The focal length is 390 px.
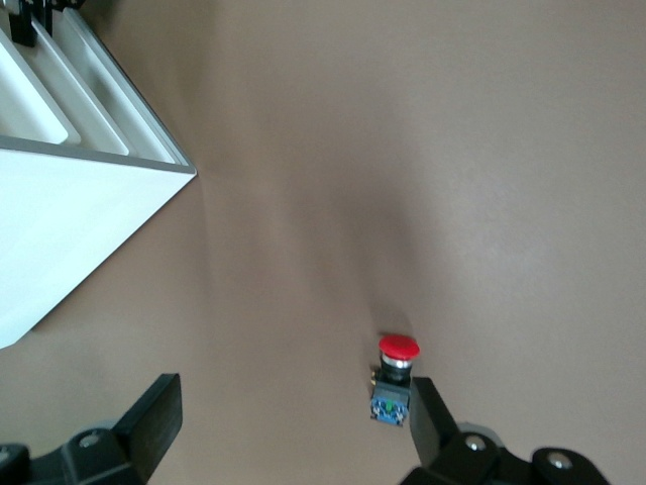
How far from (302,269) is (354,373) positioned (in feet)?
0.395

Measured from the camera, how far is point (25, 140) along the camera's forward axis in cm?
24.1

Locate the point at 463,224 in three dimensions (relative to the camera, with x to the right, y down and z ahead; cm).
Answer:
(12.8, -1.8, 36.1)

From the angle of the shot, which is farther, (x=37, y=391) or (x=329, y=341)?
(x=37, y=391)

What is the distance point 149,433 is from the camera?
12.2 cm

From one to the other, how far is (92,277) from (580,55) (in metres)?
0.564

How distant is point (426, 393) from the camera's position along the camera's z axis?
5.17 inches

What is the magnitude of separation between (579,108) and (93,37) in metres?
0.482

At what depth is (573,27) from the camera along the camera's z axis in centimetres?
32.3

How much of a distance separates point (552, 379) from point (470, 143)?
0.228 meters

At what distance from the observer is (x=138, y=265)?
1.513 ft

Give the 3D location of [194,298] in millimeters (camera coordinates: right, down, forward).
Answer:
(-150, 62, 446)

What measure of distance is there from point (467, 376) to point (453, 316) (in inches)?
2.35

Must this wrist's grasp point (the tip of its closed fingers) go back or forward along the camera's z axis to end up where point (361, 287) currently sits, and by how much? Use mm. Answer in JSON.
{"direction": "forward", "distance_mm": 229}

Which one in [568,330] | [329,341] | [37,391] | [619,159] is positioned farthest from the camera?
[37,391]

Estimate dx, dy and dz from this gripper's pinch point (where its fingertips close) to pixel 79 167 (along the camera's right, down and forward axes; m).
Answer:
(-0.168, -0.115, 0.117)

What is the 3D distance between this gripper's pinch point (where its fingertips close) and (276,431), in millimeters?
313

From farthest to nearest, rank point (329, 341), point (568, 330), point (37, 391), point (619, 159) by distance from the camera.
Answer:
point (37, 391) → point (329, 341) → point (568, 330) → point (619, 159)

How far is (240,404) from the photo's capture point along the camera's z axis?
0.443 meters

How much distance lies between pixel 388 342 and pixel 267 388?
15.3cm

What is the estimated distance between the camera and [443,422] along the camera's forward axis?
0.116 meters

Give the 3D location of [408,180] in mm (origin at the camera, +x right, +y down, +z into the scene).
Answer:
(79, -60, 371)

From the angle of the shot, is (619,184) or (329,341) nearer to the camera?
(619,184)

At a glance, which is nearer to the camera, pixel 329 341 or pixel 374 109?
pixel 374 109

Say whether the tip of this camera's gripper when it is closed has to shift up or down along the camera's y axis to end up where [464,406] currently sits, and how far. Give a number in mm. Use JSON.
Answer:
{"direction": "down", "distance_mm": 98}

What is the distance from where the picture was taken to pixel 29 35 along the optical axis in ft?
1.167

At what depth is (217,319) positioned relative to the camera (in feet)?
1.445
